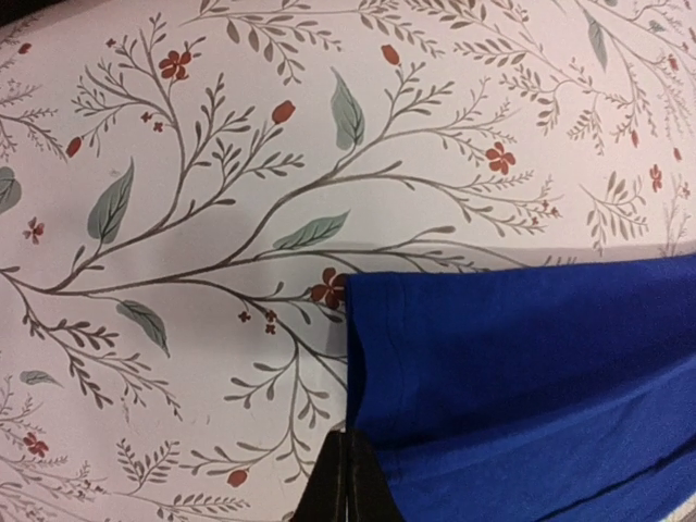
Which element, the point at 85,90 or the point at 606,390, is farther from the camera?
the point at 606,390

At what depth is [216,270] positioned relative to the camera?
0.424 feet

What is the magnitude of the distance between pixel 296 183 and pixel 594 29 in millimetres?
195

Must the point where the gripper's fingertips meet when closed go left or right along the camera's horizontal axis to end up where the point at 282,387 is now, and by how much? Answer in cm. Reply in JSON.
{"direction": "left", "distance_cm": 2.5}

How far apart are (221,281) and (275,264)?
0.02 meters

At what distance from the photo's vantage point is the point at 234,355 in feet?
0.44

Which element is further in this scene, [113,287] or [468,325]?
[468,325]

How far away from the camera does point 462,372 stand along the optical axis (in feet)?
0.50

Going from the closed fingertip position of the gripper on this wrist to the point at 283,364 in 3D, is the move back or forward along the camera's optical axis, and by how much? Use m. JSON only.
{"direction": "forward", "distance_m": 0.043}

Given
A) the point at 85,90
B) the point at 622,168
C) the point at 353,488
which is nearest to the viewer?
the point at 353,488

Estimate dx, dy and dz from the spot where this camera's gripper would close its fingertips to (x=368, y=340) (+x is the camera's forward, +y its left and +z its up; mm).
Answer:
(49, -9, 19)

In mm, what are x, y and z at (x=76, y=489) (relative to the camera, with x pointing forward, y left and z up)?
(123, 131, -114)

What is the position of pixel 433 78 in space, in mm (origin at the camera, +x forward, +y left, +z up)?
(138, -36, 73)

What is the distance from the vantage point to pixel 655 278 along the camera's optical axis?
17.3 centimetres

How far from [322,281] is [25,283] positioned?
4.97 inches

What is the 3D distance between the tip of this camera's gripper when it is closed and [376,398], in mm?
54

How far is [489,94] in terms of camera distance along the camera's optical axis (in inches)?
5.65

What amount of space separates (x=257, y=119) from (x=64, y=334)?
116 mm

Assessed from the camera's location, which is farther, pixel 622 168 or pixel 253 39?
pixel 622 168

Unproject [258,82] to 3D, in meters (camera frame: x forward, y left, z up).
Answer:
(0.126, 0.032, 0.065)

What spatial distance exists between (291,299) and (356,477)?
3.01 inches

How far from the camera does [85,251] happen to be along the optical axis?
11.9cm

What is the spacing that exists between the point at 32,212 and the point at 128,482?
0.411 feet

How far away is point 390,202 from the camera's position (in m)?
0.14

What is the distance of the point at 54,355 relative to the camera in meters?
0.12

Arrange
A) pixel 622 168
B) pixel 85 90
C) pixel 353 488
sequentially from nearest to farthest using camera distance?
pixel 353 488, pixel 85 90, pixel 622 168

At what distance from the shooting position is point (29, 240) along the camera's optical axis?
0.372 ft
